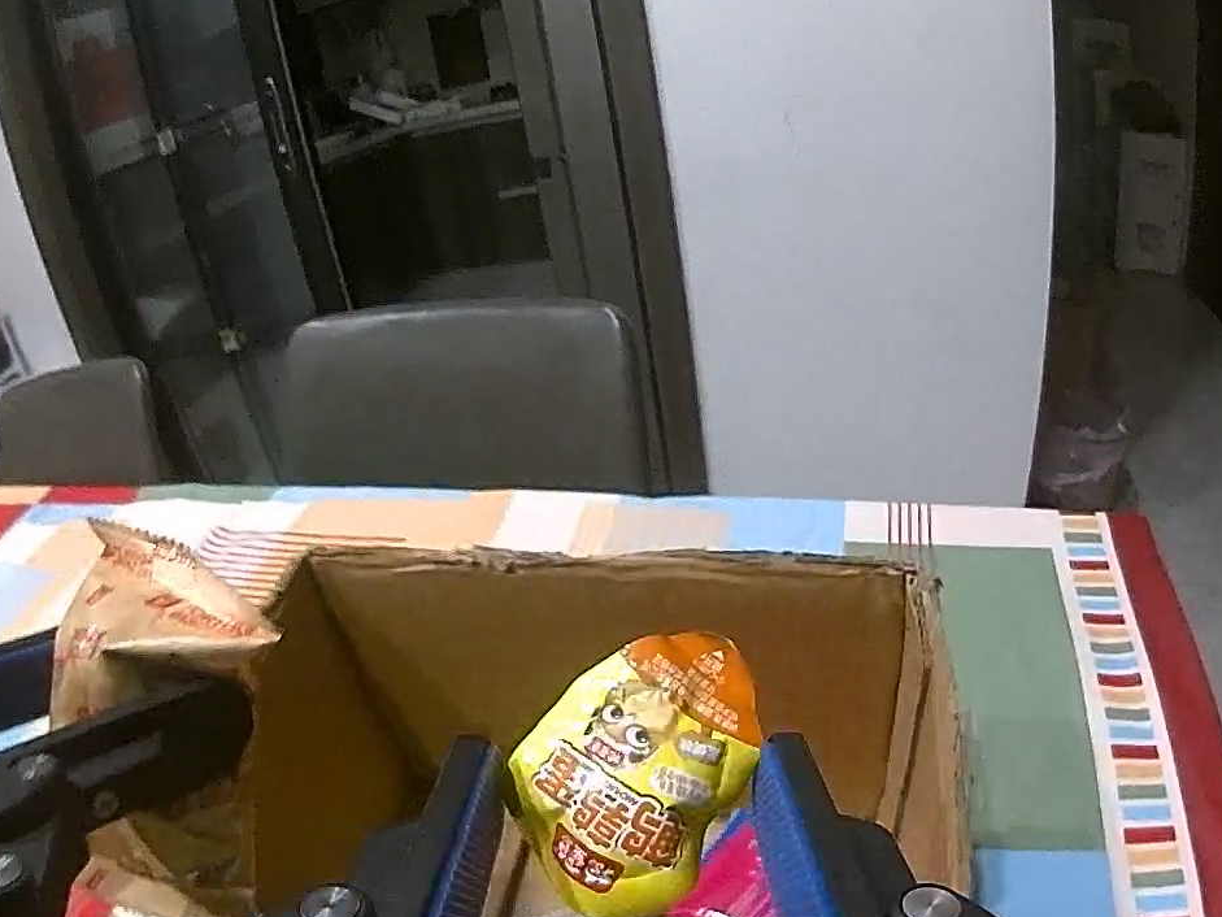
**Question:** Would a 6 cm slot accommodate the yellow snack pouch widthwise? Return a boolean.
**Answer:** True

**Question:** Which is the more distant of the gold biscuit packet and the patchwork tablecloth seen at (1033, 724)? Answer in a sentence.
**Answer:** The patchwork tablecloth lies farther out.

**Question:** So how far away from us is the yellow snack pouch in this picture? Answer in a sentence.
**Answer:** It's 11.5 cm away.

